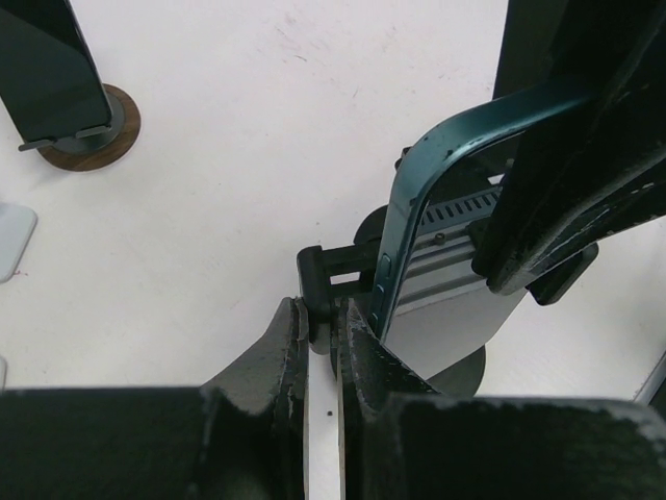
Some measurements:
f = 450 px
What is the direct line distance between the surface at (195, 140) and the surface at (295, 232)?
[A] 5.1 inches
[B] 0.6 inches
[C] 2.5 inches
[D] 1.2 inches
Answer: A
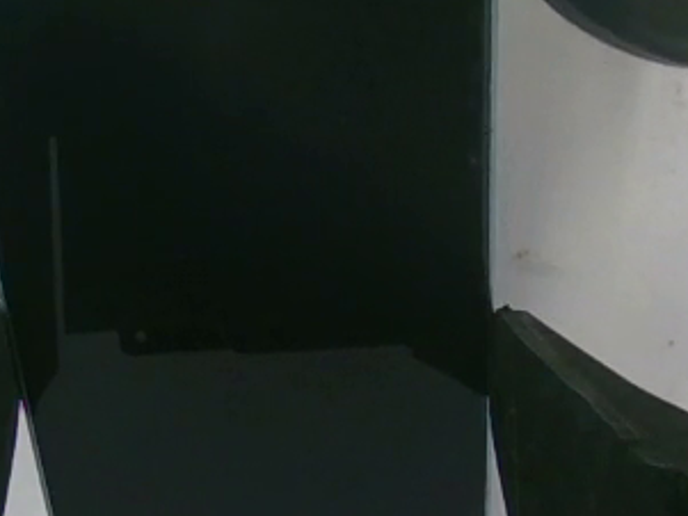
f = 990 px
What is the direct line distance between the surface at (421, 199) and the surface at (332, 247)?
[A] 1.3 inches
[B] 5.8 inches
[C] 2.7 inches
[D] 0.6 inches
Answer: D
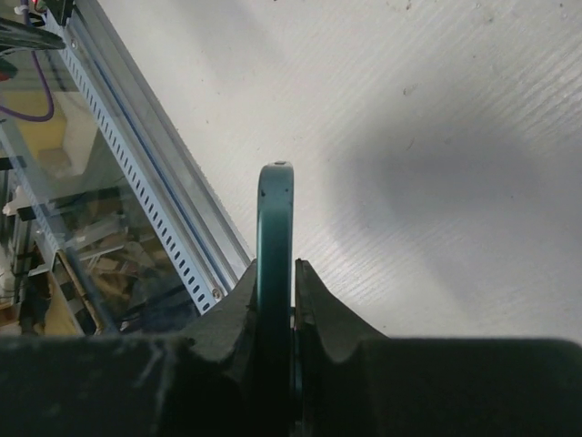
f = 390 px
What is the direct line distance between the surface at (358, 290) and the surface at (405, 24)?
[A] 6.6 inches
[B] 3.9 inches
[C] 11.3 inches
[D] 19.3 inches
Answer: A
